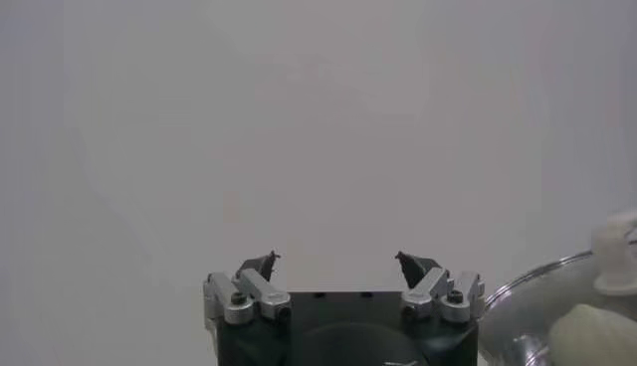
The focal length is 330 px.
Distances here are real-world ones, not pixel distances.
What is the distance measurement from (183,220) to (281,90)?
0.684 ft

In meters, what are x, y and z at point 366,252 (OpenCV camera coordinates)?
(0.061, 0.088, 0.427)

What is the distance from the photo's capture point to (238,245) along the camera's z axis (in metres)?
0.418

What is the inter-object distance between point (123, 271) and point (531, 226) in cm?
53.9

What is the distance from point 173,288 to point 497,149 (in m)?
0.463

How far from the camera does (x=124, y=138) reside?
0.409 meters

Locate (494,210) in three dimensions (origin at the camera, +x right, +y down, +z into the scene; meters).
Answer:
(0.233, 0.035, 0.437)

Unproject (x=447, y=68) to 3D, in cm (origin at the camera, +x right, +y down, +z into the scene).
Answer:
(17.1, -15.6, 43.9)

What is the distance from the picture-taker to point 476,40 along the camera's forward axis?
44.2 centimetres

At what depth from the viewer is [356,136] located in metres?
0.430

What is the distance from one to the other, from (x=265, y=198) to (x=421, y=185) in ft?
0.674

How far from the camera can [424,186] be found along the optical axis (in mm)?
433

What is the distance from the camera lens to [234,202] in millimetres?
418

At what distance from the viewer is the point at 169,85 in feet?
1.357

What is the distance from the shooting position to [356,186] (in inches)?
16.86

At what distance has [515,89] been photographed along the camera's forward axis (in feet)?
1.453

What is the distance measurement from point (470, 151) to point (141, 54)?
44.5 cm

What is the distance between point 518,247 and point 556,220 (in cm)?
6.7
